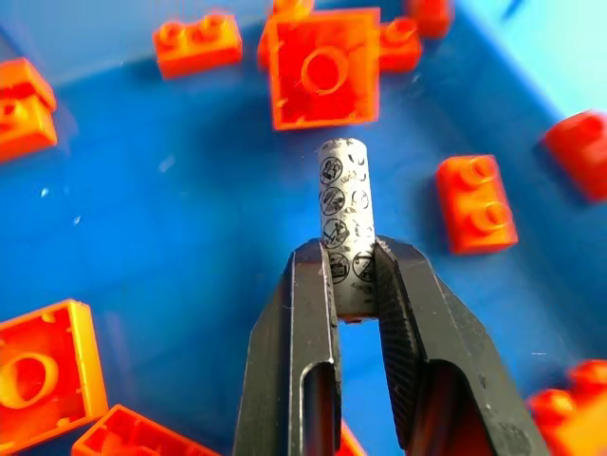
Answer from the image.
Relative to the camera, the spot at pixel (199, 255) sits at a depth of 12.0 cm.
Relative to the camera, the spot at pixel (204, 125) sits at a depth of 13.7 cm.
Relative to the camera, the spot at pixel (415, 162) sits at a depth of 13.4 cm.
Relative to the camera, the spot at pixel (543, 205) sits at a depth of 12.9 cm.
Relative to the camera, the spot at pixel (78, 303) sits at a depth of 11.0 cm.
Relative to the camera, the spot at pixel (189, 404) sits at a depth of 10.7 cm.
